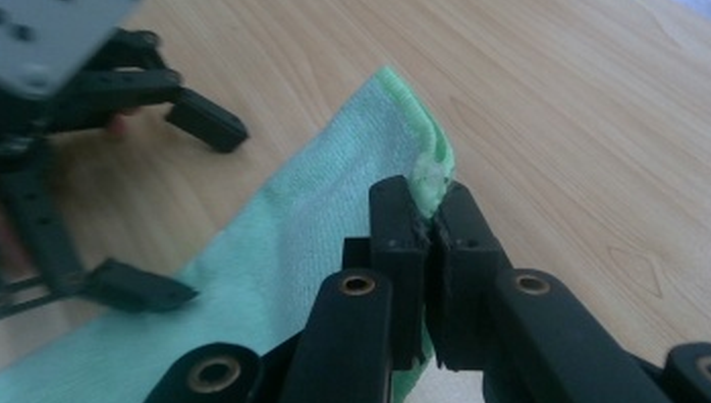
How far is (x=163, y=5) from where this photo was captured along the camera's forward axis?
335 millimetres

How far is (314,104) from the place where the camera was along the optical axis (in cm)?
27.4

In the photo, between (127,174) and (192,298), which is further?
(127,174)

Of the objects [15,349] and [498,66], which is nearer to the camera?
[15,349]

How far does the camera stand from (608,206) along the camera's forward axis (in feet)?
0.76

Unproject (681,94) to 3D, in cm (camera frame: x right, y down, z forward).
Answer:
(21.0, -6.9, 27.2)

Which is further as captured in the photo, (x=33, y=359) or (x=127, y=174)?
(x=127, y=174)

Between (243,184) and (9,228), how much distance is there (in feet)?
0.34

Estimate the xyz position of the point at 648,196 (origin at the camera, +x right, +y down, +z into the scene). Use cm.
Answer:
(16.0, -0.3, 23.2)

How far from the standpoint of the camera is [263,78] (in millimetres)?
289

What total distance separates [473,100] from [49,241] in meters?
0.23

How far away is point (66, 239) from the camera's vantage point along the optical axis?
17.0 centimetres

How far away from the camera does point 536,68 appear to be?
11.33 inches

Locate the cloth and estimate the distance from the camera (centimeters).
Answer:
(282, 249), 21.3 centimeters

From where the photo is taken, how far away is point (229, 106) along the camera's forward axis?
0.905 feet

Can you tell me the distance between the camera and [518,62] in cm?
29.1

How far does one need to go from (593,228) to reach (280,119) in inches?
7.33

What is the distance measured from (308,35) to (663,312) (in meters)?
0.27
